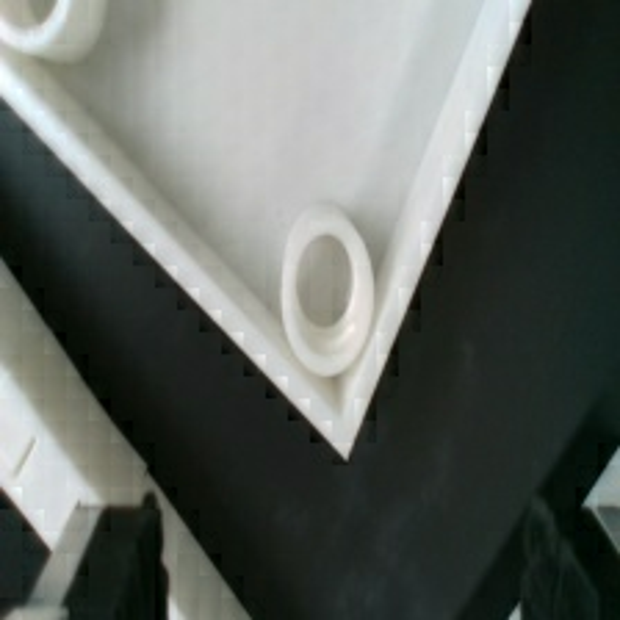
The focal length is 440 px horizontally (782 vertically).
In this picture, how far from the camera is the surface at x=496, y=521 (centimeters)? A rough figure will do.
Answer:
Looks like 20 cm.
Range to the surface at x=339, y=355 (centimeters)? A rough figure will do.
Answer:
Maybe 16 cm.
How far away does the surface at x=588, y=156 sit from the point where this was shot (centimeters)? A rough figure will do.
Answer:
Looks like 18 cm.
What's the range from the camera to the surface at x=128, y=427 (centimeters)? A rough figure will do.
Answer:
Roughly 18 cm.
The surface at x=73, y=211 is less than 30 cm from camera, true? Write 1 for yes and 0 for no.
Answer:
1
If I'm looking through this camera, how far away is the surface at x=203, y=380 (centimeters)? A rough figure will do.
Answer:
18 cm.
